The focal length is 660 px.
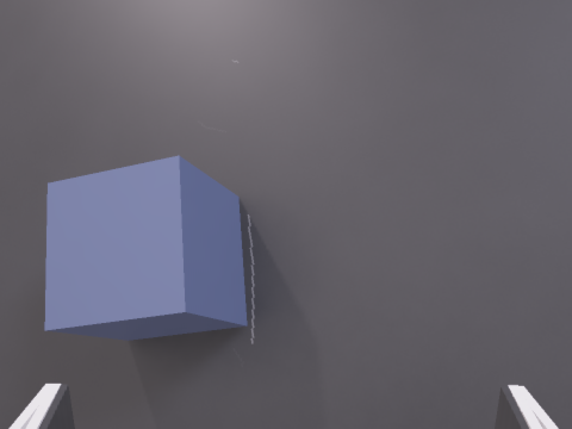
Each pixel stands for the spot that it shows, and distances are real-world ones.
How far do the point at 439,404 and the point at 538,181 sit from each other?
7.4 cm

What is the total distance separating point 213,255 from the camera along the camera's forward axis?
205 millimetres

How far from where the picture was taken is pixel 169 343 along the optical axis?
0.755ft

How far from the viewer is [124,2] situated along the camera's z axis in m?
0.274

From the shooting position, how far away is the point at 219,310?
203 mm

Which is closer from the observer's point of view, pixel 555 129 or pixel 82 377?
pixel 555 129

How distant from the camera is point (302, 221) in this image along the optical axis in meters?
0.226

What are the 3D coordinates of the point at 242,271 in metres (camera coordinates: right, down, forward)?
(-0.015, 0.019, 0.227)

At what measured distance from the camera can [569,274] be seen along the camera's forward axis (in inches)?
7.68

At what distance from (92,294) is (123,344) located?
5.1 centimetres

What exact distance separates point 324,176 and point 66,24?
0.139 meters

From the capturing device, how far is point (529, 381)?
191 mm

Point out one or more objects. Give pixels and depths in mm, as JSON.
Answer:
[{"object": "block", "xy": [143, 253], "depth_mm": 189}]

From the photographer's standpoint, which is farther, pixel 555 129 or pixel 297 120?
pixel 297 120

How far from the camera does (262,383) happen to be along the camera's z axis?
21.6 cm

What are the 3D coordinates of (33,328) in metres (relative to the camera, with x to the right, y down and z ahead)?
(-0.096, 0.043, 0.250)

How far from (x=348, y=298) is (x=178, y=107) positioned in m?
0.100
